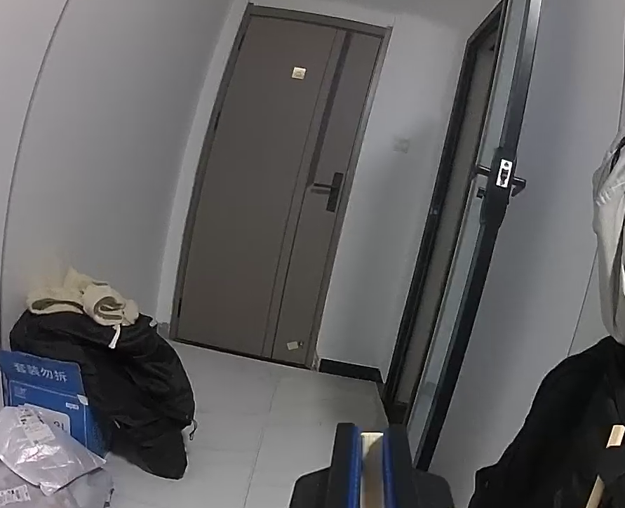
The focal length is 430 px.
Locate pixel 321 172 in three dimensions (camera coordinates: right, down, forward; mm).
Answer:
(42, -438, 2296)

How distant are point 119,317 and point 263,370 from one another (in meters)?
1.20

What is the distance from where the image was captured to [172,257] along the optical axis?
2.30 meters

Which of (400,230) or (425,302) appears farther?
(400,230)

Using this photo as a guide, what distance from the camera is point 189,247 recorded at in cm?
234.7

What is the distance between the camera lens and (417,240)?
7.481ft

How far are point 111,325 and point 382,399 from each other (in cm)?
144.3

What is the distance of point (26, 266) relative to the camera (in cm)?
103.6

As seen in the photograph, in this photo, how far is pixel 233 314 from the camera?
236.7cm

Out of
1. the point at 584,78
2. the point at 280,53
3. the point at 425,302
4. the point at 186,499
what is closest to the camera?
the point at 584,78

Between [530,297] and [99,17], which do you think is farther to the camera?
[99,17]

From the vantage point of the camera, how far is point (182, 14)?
1.66 meters

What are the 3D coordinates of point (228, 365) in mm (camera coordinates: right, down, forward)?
(-439, 554, 2141)

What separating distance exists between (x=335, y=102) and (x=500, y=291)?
1630 mm

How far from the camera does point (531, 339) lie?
2.545ft

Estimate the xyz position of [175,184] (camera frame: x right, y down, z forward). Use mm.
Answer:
(-726, -383, 2214)

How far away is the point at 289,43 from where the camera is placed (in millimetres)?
2256

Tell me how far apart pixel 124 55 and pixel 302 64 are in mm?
1167

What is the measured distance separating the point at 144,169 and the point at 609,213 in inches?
70.08

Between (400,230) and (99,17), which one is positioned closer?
(99,17)

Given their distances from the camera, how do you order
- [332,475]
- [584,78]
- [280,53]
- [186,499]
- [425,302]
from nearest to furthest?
[332,475] < [584,78] < [186,499] < [425,302] < [280,53]

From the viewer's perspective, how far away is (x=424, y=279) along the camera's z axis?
2.00m

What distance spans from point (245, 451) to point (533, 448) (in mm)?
1104
